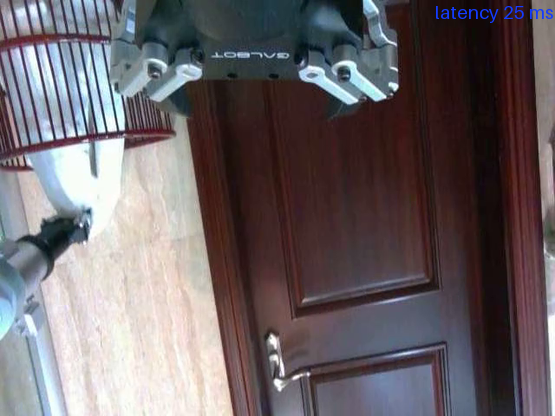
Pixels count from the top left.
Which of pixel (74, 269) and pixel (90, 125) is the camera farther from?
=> pixel (74, 269)
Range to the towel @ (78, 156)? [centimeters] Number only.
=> 55.5
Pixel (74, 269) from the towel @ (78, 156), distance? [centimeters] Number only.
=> 33.9
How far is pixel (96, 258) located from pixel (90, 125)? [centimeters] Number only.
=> 35.1
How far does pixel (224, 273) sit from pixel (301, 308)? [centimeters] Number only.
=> 26.5
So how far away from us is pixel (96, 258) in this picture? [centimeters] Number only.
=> 76.3
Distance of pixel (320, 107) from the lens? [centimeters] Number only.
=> 79.7
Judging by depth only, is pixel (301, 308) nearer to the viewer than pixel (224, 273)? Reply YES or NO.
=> NO
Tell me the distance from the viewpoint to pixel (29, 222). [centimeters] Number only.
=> 75.4
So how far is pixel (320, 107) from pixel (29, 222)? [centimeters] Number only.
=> 82.7
